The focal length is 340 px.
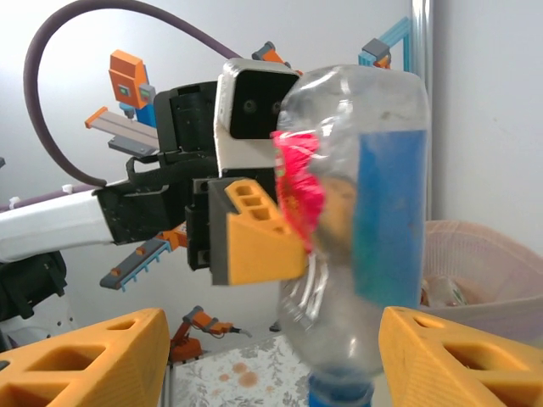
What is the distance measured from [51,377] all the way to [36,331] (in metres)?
0.452

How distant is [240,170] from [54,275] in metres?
0.367

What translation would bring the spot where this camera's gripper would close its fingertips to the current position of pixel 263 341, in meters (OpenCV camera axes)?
(-0.022, 0.296, 0.701)

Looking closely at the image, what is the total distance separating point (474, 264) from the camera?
556 mm

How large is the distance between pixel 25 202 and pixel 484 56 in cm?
86.3

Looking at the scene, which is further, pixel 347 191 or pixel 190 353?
pixel 190 353

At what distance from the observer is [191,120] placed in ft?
0.865

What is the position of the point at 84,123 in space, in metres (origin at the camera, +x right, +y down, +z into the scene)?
(-0.370, -0.157, 0.654)

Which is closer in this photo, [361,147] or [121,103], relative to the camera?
[361,147]

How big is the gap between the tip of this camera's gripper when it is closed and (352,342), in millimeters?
48

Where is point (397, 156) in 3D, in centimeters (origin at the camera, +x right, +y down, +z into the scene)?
(4.0, -1.5, 10.6)

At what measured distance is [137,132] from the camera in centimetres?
67.9

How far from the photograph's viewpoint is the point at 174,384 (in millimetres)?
703

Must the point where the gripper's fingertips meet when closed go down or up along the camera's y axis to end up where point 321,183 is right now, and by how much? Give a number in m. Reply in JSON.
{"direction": "up", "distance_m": 0.041}

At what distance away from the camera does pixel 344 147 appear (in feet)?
0.364

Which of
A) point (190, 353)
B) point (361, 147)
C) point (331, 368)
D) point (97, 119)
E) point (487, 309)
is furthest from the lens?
point (190, 353)

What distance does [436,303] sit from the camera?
0.548 metres

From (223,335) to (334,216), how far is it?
2.696 ft

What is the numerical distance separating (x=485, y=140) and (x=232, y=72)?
0.748m

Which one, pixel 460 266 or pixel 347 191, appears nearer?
pixel 347 191

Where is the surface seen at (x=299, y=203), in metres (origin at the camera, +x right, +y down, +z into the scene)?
(0.010, 0.000, 0.125)

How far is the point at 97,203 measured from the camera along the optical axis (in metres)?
0.306

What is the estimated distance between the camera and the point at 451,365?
6.2 centimetres

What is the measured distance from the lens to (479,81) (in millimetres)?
728

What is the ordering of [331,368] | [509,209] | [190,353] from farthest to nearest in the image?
1. [190,353]
2. [509,209]
3. [331,368]

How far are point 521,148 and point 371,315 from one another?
731 millimetres

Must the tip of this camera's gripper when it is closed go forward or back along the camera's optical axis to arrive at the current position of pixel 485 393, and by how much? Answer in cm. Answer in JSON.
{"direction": "back", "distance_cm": 4.0}
